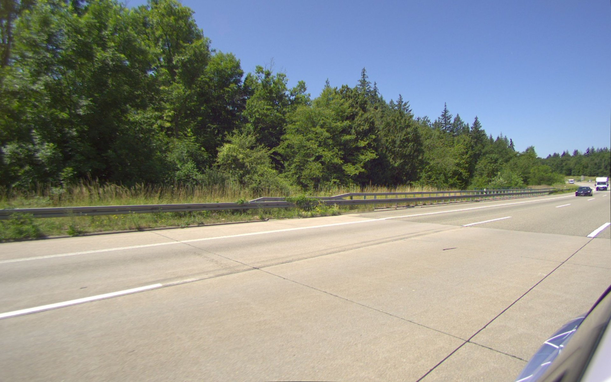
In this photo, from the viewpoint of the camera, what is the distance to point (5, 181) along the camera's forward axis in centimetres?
1437

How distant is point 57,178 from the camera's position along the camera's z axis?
557 inches

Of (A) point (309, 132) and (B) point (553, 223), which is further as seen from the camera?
(A) point (309, 132)

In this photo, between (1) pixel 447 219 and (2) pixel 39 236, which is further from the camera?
(1) pixel 447 219

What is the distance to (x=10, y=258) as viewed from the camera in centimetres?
694

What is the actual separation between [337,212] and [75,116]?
13653mm

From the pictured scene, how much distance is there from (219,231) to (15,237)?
5.69 metres

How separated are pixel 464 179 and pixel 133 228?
210 ft

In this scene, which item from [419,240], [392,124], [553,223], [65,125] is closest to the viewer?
[419,240]

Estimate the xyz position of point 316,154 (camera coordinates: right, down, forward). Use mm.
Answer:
(1349, -2819, 28565)

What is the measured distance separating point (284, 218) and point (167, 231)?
5945 mm

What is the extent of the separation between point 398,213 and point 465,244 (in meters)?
11.1

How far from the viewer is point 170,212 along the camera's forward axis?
41.5ft

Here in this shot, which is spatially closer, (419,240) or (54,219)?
(419,240)

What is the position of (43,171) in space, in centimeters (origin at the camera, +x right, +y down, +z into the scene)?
(-1157, -70, 1417)

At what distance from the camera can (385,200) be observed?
72.3 feet

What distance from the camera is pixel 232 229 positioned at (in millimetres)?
11660

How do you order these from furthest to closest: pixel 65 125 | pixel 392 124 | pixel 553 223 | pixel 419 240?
pixel 392 124 → pixel 65 125 → pixel 553 223 → pixel 419 240

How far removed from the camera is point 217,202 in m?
15.9

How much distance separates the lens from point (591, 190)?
4782 centimetres

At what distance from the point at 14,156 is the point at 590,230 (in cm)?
2322

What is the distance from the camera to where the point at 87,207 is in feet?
39.8

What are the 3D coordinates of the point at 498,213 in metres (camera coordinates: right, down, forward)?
(11.76, 1.50, 18.84)
